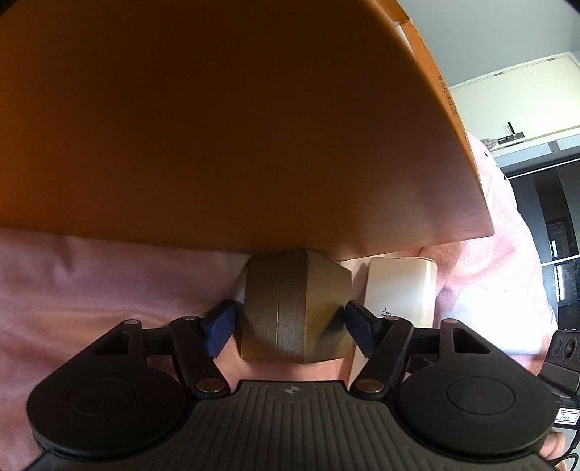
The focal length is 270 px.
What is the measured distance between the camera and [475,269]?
205mm

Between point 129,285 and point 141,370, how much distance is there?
4.5 cm

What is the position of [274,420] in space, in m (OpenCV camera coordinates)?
(-0.004, 0.039, 0.050)

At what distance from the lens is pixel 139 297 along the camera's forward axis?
0.10 m

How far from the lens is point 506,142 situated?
1493mm

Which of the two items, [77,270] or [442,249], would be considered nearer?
[77,270]

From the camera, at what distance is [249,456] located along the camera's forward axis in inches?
1.56

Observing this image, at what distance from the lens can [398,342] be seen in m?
0.08

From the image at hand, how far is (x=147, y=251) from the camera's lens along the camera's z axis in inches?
3.93

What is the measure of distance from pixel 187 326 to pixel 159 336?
0.036 ft

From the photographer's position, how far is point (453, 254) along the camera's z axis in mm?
186

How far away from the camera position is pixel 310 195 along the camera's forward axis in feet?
0.23

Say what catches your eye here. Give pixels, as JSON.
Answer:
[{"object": "cream tube", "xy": [398, 292]}, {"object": "orange box", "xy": [235, 126]}, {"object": "small brown box", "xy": [294, 307]}]

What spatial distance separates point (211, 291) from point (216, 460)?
0.291 feet

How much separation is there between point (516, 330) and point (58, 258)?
32.3 cm

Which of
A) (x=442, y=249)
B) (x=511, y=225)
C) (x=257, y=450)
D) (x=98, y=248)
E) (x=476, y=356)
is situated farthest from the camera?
(x=511, y=225)

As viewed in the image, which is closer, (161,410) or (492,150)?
(161,410)

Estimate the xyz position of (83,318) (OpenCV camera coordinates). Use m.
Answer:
(-0.077, 0.028, 0.076)
